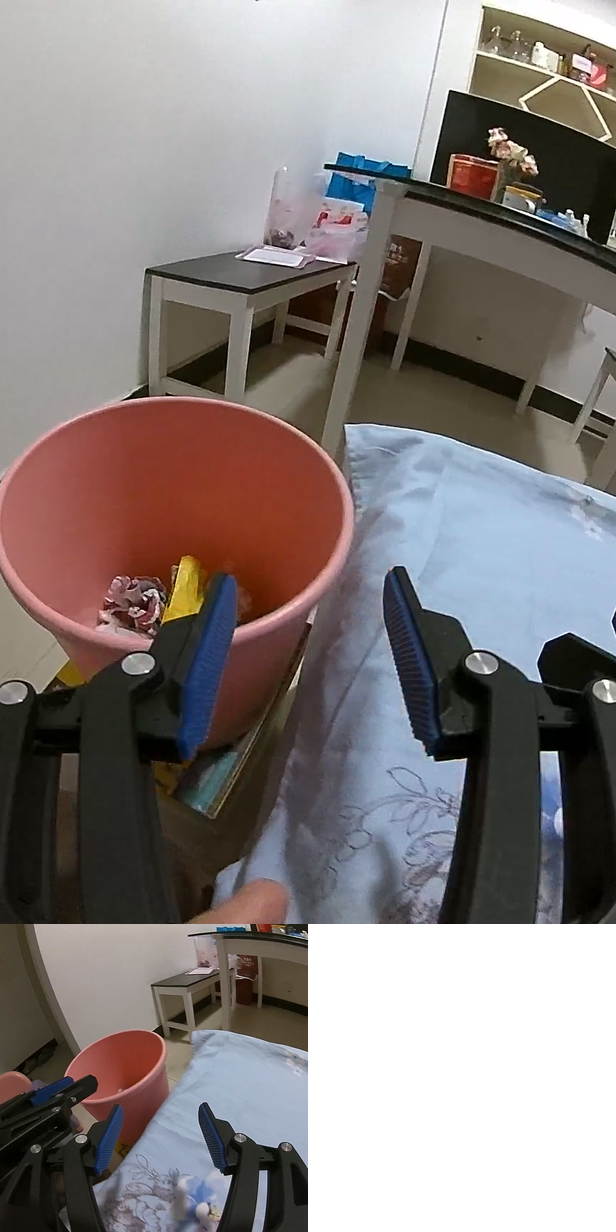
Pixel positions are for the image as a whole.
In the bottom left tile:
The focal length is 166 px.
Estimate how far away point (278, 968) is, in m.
1.165
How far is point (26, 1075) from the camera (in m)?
1.396
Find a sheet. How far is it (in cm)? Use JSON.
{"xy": [270, 1087], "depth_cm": 22.8}
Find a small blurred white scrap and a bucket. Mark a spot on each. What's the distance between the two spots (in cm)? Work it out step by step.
Small blurred white scrap: at (178, 1202), depth ~ 13.7 cm
Bucket: at (119, 1068), depth ~ 44.1 cm
Gap in the image plane ~ 19.6 cm
Depth gap = 44.1 - 13.7 = 30.4 cm
Straight-line distance = sqrt(gap in the image plane**2 + depth gap**2) = sqrt(19.6**2 + 30.4**2) = 36.2 cm
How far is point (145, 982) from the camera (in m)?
1.042
